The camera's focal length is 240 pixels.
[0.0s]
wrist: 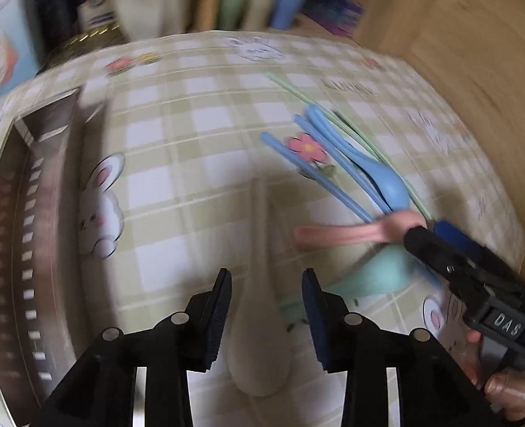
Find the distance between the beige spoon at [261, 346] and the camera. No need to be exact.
13 centimetres
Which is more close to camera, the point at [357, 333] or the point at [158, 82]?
the point at [357, 333]
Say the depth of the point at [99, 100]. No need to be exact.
20 centimetres
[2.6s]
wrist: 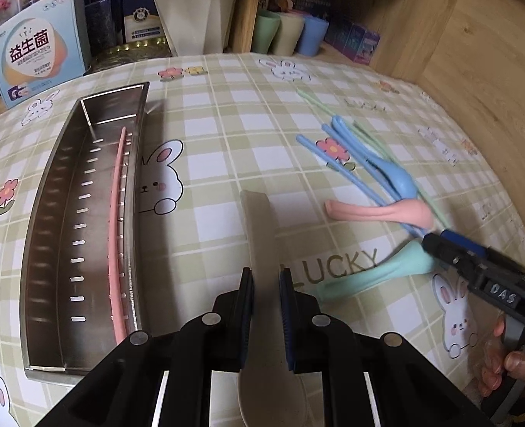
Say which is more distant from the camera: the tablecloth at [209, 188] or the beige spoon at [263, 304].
the tablecloth
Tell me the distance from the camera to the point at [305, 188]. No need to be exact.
22 centimetres
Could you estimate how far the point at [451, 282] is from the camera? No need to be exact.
19 centimetres
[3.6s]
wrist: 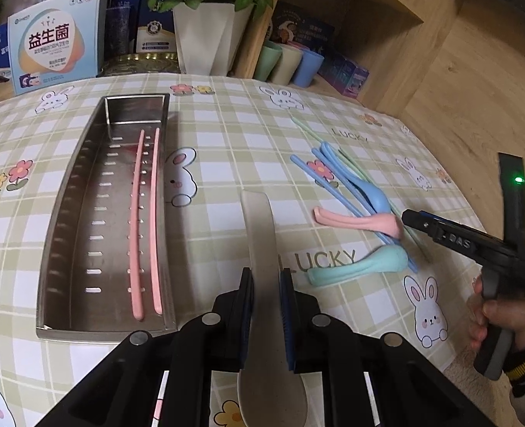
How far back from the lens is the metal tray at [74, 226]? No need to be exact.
16 centimetres
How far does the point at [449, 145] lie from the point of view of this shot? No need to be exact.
51 centimetres
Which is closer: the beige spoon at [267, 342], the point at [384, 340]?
the point at [384, 340]
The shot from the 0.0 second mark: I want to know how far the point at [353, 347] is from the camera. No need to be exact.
6 centimetres
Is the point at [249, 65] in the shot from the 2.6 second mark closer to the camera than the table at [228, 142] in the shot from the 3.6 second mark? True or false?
false
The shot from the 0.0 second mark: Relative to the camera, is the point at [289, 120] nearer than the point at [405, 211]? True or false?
false
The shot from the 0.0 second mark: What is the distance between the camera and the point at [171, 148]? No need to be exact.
18 centimetres
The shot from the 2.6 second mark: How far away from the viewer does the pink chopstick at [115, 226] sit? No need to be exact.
16 centimetres
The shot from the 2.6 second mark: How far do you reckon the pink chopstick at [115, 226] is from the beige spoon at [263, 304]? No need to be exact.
13 centimetres
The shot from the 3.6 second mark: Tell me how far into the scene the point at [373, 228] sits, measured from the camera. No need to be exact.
26 centimetres
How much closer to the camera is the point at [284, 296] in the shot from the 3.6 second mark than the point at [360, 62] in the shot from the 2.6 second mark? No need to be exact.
46 centimetres
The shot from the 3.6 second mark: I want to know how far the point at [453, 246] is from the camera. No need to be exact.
15 centimetres
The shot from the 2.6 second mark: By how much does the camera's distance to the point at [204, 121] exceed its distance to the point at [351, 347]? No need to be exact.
19 centimetres
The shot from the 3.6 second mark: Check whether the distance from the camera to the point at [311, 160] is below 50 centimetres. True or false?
true
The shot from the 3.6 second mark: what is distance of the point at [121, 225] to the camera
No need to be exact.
18 centimetres
